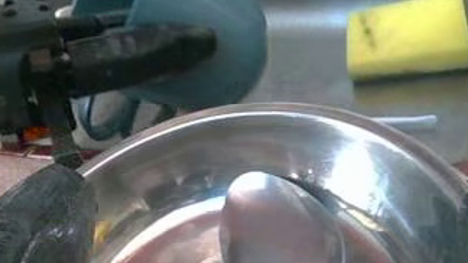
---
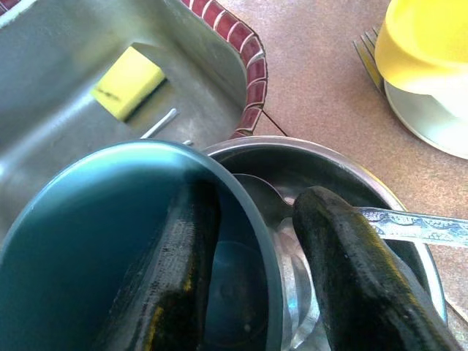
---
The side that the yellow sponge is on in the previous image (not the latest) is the right.
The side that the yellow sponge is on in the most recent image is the left.
